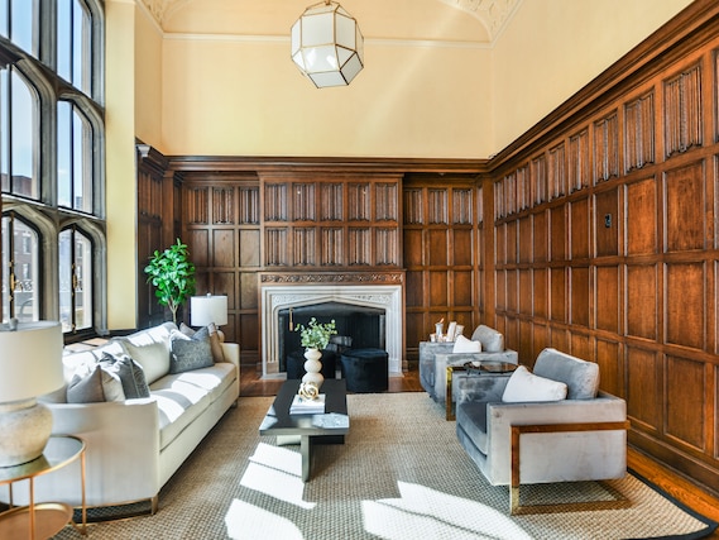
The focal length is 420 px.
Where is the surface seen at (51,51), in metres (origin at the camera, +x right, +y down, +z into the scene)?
(-2.99, -2.13, 4.23)

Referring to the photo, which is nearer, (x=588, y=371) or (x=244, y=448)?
(x=588, y=371)

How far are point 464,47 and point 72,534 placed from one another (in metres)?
7.45

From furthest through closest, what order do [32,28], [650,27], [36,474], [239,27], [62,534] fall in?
[239,27] > [32,28] > [650,27] > [62,534] > [36,474]

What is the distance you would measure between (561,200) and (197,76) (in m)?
5.57

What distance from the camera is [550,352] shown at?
325 centimetres

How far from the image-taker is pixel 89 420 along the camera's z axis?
8.65ft

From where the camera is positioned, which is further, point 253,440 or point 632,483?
point 253,440

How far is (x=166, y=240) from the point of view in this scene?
637 centimetres

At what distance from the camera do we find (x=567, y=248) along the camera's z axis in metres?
4.48

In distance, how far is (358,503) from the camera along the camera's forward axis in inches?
107

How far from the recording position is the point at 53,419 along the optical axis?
102 inches

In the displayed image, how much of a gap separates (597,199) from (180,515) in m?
4.24

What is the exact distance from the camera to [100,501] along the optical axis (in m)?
2.62

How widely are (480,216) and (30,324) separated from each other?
5.89 m

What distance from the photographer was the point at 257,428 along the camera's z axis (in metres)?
4.10

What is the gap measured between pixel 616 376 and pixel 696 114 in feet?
7.21

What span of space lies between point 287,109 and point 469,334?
15.1 ft

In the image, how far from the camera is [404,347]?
6.52 metres

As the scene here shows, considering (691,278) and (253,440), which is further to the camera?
(253,440)

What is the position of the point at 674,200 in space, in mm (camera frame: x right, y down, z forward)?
(2326, -514, 3038)

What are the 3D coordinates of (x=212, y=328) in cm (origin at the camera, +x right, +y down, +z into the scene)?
(-170, 67, 498)

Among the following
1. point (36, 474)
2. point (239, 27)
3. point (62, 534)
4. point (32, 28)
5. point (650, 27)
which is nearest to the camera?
point (36, 474)
